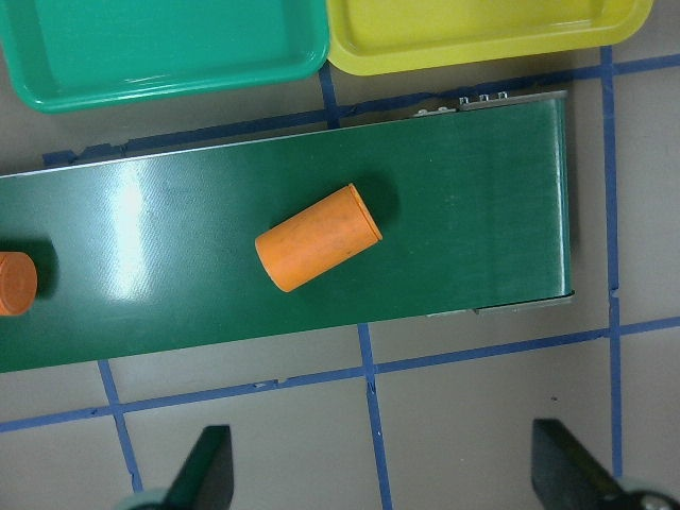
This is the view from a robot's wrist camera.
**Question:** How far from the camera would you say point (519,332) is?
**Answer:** 47.0 cm.

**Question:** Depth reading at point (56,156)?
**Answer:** 42.1 cm.

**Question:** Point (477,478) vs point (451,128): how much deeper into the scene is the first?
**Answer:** 14.9 cm.

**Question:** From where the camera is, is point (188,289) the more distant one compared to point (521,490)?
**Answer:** No.

